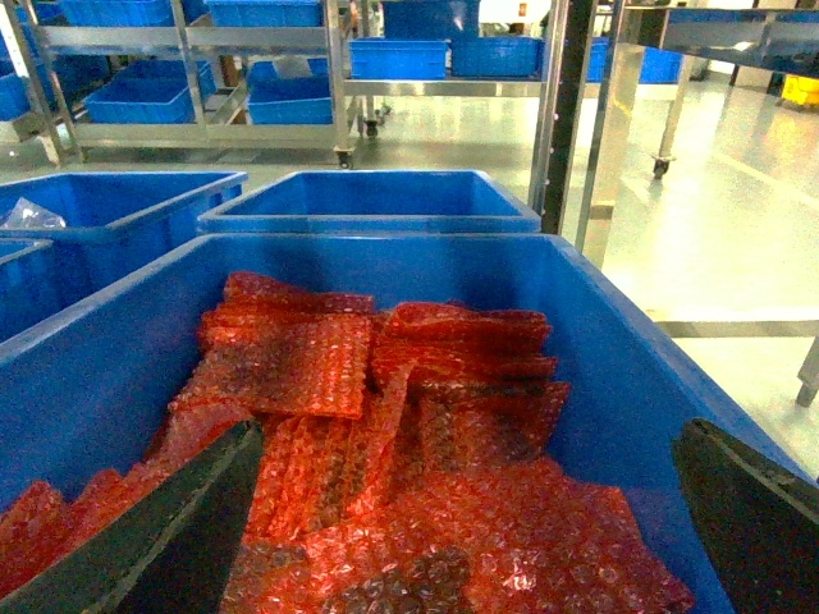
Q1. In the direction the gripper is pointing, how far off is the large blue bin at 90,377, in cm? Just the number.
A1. 16.5

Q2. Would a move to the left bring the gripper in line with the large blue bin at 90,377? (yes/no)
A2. yes

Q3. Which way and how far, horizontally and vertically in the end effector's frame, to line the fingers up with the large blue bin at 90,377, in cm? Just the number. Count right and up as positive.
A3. -20.9, -11.5

